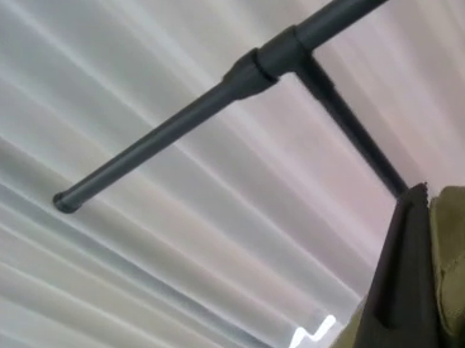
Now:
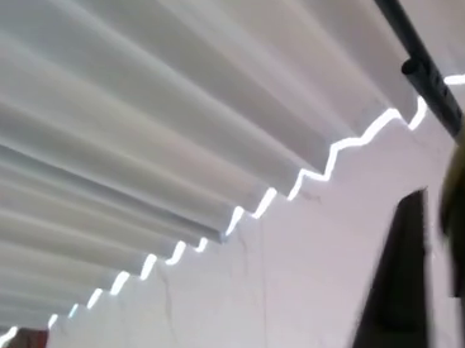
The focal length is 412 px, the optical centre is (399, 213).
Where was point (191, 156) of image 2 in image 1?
[267, 286]
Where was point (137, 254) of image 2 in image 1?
out of view
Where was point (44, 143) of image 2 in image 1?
[157, 268]
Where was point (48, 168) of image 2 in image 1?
[153, 287]
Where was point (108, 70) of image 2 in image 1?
[218, 218]
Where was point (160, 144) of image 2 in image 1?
[243, 275]
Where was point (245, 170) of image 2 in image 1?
[309, 301]
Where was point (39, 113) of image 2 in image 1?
[161, 246]
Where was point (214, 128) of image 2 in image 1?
[290, 265]
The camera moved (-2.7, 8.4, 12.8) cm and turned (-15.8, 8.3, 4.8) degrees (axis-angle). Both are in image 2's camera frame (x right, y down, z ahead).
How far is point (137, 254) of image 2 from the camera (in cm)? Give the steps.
Match in image 1: out of view, so can't triangulate
Depth by eye ≈ 158.2 cm
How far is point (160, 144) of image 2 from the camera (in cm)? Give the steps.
Match in image 1: (243, 275)
Lens distortion: small
Without the rotation = (243, 275) rotated by (15.8, -8.3, -4.8) degrees = (173, 177)
Parallax in y = 177 − 144 = 33 px
Pixels from centre = 177 − 213 = -36 px
Depth = (focal length × move down − pixels from centre × move ahead) / parallax = (412 × 8.4 − (-36) × 12.8) / 33 = (3460.8 − (-460.8)) / 33 = 3921.6 / 33 = 118.8 cm
